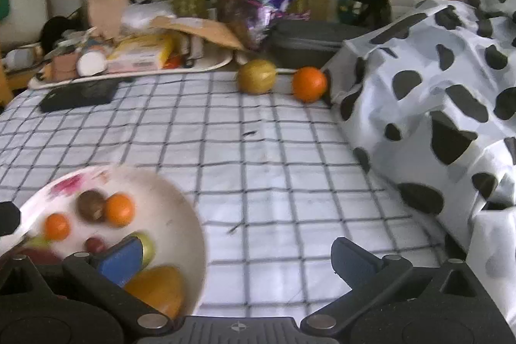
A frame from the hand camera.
the depth move for the cluttered tray @ 134,55 to reach the white plate @ 172,205, relative to the camera, is closer
the depth move for the mango to reach the orange @ 308,83, relative to the camera, is farther
The way the mango must go, vertically in the frame, to land at the white plate @ 172,205 is up.
For horizontal centring in the image, the mango has to move to the right.
If the robot picked up the cow-print cloth @ 452,86, it would carry it to the cluttered tray @ 134,55 by moving it to the left in the frame.
With the yellow-green fruit @ 255,76 as the reference, the cow-print cloth @ 452,86 lies to the right in the picture.
